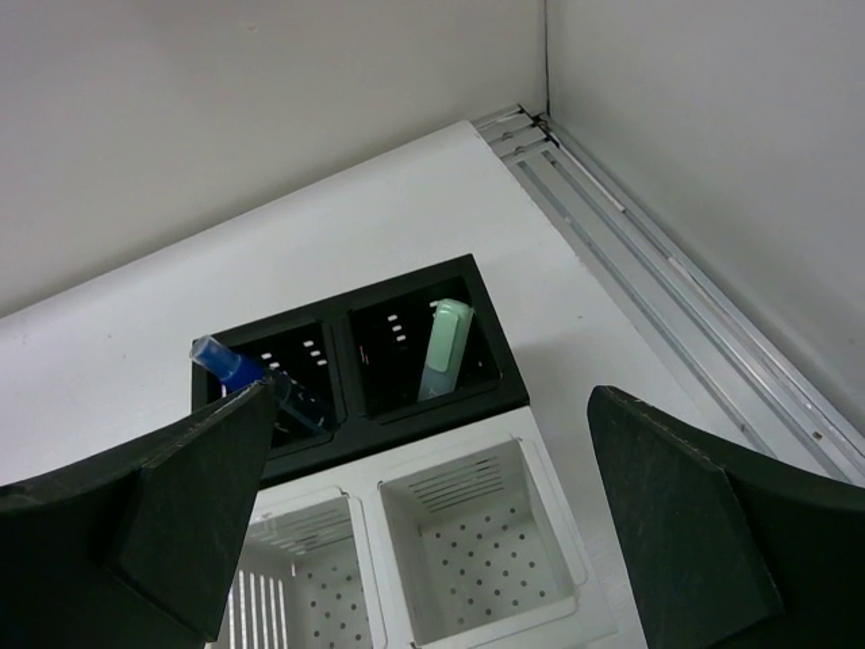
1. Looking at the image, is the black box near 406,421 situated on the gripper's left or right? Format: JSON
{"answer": "left"}
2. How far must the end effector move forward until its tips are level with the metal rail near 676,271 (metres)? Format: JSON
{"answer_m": 0.266}
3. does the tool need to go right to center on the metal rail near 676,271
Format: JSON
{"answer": true}
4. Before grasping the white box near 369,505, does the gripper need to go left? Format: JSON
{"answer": true}
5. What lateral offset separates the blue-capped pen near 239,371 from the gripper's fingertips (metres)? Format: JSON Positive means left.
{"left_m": 0.114}
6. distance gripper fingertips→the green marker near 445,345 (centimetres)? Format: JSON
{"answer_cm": 18.2}
